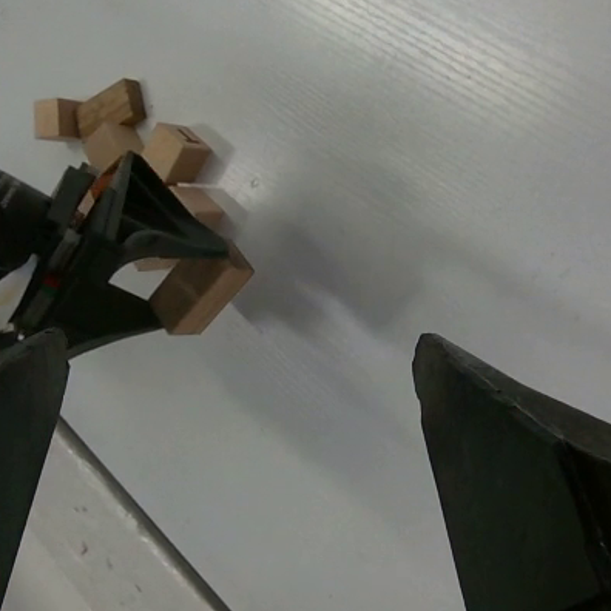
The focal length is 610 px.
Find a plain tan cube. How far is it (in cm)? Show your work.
Pixel: (178, 155)
Edge pixels: (149, 140), (200, 169)
Size in pixels = √((200 - 149)² + (169 - 140)²) = 59 px
Physical size ≈ 3.9 cm
Distance = focal length × physical size / size in pixels = 610 × 3.9 / 59 = 40.3 cm
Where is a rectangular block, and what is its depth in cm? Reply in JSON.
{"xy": [119, 105], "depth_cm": 44.4}
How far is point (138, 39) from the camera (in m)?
0.449
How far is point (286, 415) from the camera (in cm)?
40.4
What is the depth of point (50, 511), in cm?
55.3
